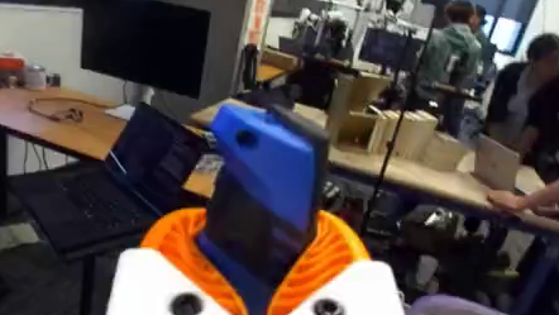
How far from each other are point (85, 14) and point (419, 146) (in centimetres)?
161.2

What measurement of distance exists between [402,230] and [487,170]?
52.6 cm

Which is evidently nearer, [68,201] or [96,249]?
[96,249]

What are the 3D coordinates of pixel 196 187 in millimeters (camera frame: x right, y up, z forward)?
(-255, -94, 1407)

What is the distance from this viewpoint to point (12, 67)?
2009 millimetres

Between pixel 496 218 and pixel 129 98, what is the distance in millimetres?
1966

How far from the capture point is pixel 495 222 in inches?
77.76

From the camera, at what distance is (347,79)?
7.345 feet

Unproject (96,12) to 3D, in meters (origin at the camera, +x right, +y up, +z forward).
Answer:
(-0.749, 0.596, 1.873)

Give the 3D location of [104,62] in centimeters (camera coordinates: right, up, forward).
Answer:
(-75.2, 40.8, 195.7)

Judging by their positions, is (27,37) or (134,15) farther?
(27,37)

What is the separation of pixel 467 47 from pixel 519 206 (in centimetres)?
184.4

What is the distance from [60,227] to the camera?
884 millimetres

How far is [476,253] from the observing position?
7.724 feet

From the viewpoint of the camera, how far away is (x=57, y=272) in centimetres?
200.2

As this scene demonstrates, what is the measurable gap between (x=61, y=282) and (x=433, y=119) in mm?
1841

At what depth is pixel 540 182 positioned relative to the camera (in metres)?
2.416

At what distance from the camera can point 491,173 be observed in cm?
219.2

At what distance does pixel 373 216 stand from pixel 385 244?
0.210m

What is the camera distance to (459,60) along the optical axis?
11.350 feet

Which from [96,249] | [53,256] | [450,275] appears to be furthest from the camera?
[450,275]

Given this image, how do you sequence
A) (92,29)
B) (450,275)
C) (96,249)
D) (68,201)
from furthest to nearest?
(450,275) > (92,29) > (68,201) > (96,249)

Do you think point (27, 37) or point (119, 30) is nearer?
point (119, 30)
